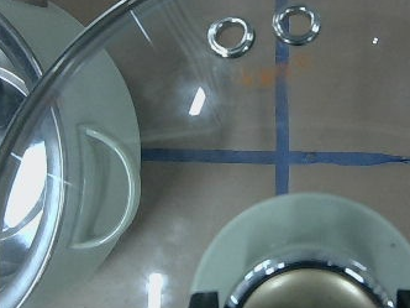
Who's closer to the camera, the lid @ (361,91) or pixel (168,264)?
the lid @ (361,91)
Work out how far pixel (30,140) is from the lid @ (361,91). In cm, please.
~25 cm
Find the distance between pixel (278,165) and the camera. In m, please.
~0.43 m
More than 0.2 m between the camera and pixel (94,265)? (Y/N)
Y
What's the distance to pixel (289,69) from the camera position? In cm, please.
~39 cm
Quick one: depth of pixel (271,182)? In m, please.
~0.43 m
